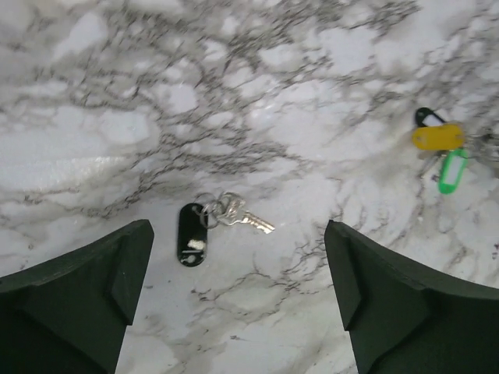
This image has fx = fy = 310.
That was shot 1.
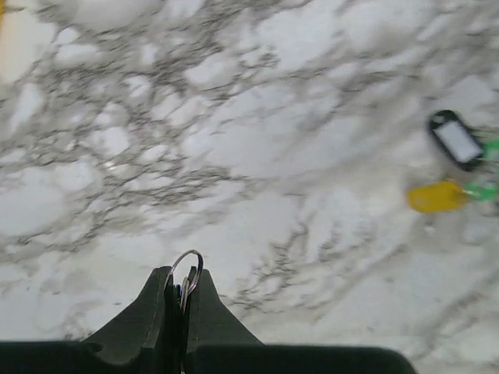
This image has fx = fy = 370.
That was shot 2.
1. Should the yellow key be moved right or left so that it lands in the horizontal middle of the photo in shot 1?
Left.
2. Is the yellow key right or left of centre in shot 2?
Right.
